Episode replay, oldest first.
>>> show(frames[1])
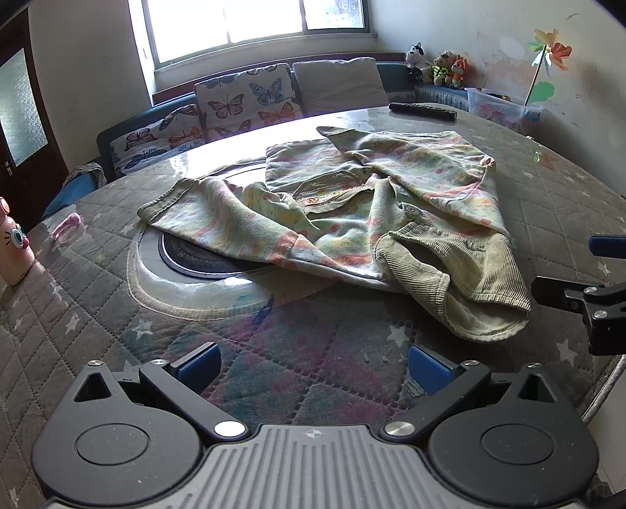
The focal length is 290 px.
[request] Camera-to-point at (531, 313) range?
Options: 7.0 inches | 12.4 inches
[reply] 7.0 inches
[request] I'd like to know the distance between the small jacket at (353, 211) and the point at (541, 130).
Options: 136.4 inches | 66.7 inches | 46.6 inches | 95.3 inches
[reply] 66.7 inches
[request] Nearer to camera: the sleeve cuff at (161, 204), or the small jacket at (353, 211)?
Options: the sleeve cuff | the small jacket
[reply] the small jacket
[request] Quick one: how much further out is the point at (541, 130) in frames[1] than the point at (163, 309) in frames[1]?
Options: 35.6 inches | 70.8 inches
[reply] 35.6 inches
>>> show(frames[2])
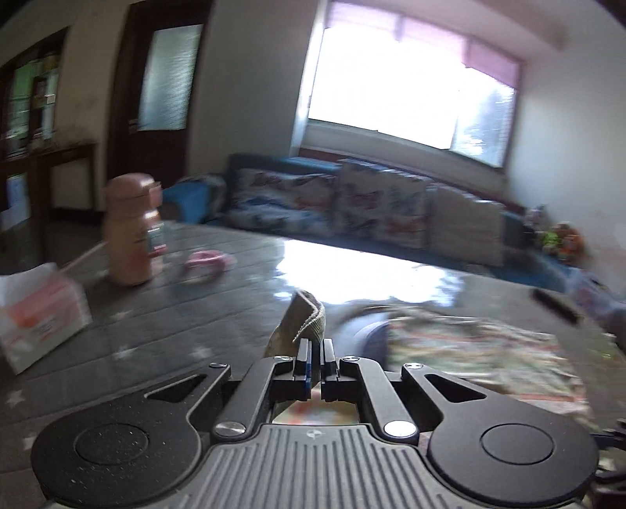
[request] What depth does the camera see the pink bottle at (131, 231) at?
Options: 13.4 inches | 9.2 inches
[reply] 13.4 inches
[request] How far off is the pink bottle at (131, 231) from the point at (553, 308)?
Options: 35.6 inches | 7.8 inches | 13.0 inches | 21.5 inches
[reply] 35.6 inches
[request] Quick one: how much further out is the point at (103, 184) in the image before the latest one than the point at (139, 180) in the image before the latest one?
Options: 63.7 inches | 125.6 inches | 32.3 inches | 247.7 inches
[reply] 32.3 inches
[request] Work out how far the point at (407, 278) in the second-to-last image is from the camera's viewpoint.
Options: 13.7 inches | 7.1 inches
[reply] 7.1 inches
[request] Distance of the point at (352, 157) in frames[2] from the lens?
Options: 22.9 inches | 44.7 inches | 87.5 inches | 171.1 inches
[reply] 87.5 inches
